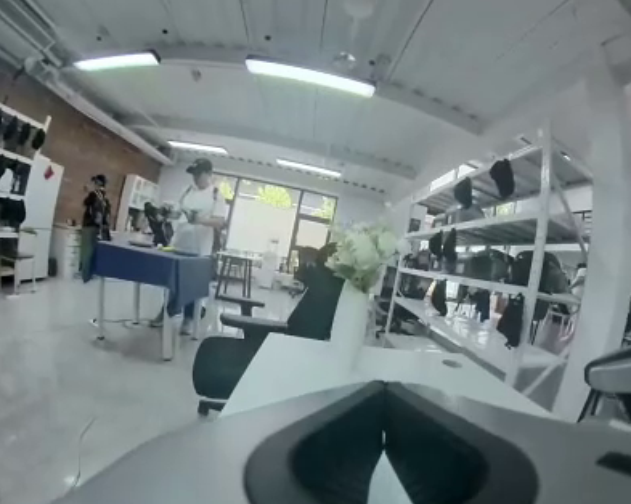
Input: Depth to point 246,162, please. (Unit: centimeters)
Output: around 519.4cm
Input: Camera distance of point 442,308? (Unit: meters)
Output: around 1.657m
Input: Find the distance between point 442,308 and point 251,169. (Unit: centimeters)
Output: around 475.1cm
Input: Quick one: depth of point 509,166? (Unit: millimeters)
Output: around 1153mm
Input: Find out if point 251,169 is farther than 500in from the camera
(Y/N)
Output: N
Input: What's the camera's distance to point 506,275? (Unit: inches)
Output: around 51.0in
